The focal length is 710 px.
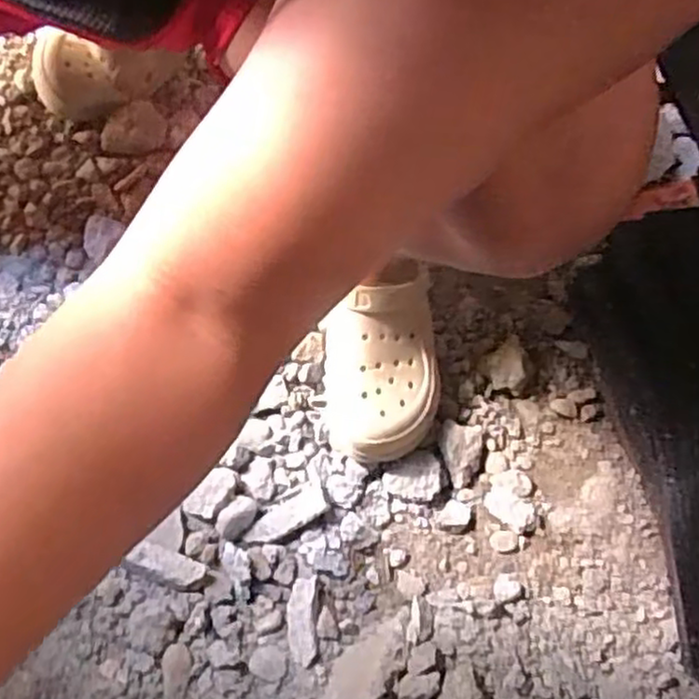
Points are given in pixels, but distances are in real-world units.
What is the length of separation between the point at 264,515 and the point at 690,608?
365 millimetres

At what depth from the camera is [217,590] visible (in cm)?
65.4

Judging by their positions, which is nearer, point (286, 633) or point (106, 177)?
point (286, 633)

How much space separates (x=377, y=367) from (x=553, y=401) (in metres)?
0.203

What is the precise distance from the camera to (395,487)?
691 mm

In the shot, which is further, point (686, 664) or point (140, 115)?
point (140, 115)

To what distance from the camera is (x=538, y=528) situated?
2.247 feet

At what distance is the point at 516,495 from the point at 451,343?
0.171 meters

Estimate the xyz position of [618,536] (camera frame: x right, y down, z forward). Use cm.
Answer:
(25.5, 17.7, 68.4)

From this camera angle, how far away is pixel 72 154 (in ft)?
2.443

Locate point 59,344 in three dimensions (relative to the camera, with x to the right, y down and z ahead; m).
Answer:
(-0.116, -0.002, 0.278)

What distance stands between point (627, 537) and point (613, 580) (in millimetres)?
44

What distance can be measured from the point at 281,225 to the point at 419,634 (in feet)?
1.630

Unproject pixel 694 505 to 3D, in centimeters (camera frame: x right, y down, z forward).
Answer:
(24.0, 10.9, 50.4)

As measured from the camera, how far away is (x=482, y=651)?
2.076ft

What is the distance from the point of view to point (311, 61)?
22.6 cm

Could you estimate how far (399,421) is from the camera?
2.173ft

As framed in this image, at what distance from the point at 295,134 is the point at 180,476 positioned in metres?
0.144

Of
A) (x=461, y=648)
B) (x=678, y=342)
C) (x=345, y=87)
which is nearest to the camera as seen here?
(x=345, y=87)

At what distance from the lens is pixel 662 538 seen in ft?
2.228

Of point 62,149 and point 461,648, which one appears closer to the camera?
point 461,648

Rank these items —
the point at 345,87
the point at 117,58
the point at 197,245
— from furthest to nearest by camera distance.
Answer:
the point at 117,58
the point at 197,245
the point at 345,87

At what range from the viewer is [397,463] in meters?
0.692
